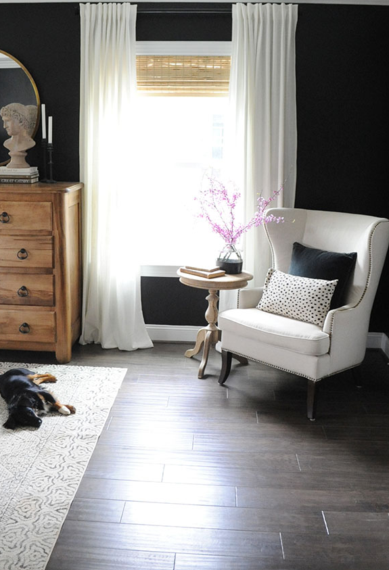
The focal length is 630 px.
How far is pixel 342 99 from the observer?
4.25 meters

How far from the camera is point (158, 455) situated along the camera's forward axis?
302 centimetres

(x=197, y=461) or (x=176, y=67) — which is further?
(x=176, y=67)

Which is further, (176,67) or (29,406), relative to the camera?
(176,67)

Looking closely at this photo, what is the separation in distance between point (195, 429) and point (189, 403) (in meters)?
0.32

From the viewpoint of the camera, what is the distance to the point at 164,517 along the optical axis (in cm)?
253

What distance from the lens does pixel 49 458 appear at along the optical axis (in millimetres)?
2955

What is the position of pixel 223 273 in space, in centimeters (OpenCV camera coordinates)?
(19, -7, 400)

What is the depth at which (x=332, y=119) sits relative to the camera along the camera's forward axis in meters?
4.27

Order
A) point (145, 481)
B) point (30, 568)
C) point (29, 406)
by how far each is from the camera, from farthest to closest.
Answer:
point (29, 406)
point (145, 481)
point (30, 568)

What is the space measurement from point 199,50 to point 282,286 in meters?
1.73

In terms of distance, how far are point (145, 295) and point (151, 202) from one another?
2.24ft

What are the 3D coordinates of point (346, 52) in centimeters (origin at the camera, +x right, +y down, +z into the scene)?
(103, -157, 420)

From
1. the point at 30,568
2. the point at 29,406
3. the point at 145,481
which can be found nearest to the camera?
the point at 30,568

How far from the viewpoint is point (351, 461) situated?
3.01 m

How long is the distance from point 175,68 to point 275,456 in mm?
2668

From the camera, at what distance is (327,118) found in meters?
4.27

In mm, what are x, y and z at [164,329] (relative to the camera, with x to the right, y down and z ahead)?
(-225, 329, 4645)

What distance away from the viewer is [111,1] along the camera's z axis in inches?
163

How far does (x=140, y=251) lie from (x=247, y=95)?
4.30ft

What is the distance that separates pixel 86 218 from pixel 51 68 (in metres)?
1.07

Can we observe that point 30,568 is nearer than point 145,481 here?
Yes

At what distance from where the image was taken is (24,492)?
8.80ft
